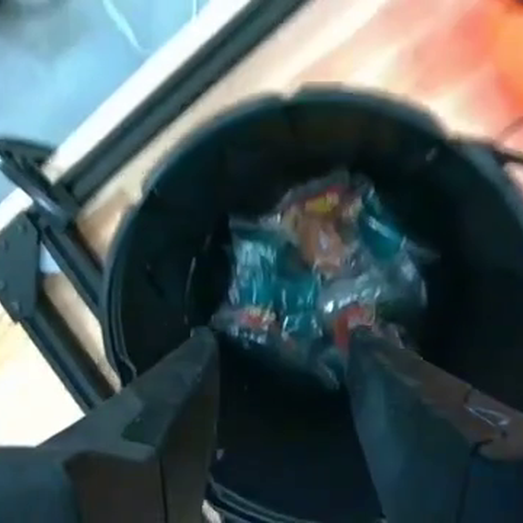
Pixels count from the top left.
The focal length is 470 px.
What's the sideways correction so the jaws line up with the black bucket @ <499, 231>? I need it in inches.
3.5 in right
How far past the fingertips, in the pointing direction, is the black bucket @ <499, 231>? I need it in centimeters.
7.6 cm
